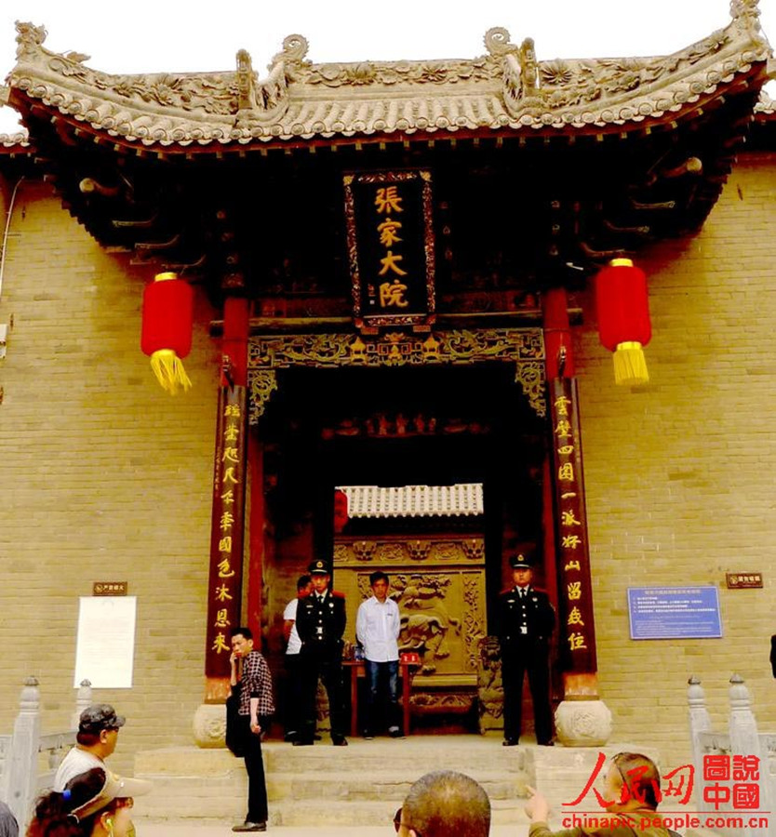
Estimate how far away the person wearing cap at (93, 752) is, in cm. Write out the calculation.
Edge pixels: (97, 704), (62, 791)
Actual size ≈ 36.0 cm
Size in the image = √((97 - 62)² + (791 - 704)²) = 94 px
Focal length ≈ 840 px
Depth = focal length · actual size / size in the image = 840 · 36.0 / 94 = 321.7 cm
